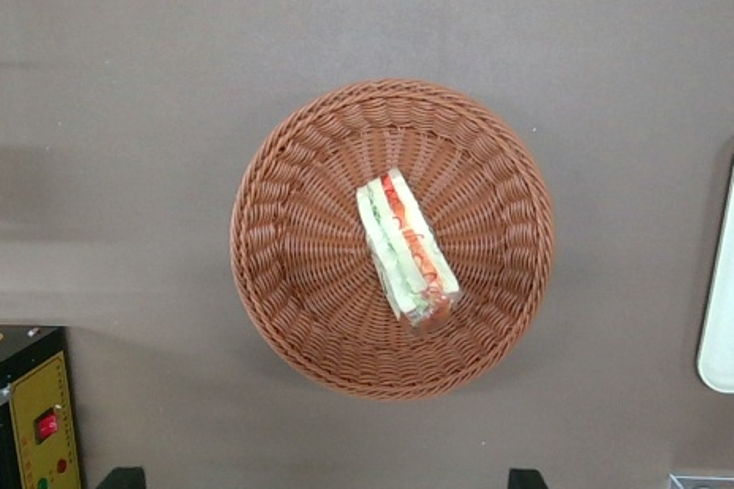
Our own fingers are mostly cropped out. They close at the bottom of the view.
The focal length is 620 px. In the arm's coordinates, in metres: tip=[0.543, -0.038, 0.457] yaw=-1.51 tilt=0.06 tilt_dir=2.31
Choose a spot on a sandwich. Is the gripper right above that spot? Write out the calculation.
Sandwich: at (405, 250)
Spot straight below the gripper: (382, 254)
Gap right in the picture: about 0.019 m
Gap up in the picture: about 0.004 m
Picture right, in the arm's axes = (cos(yaw), sin(yaw)) = (cos(-1.51), sin(-1.51)) = (0.061, -0.998)
Picture up, in the arm's axes = (-sin(yaw), cos(yaw)) = (0.998, 0.061)
Move = gap right * picture right + gap up * picture up = 0.019 * (0.061, -0.998) + 0.004 * (0.998, 0.061) = (0.005, -0.019) m
Goal = tip + move = (0.543, -0.038) + (0.005, -0.019) = (0.548, -0.057) m
Distance to move = sqrt(0.005^2 + (-0.019)^2) = 0.01965 m
Lined up (within 0.02 m)? 0.01965 < 0.02, so yes
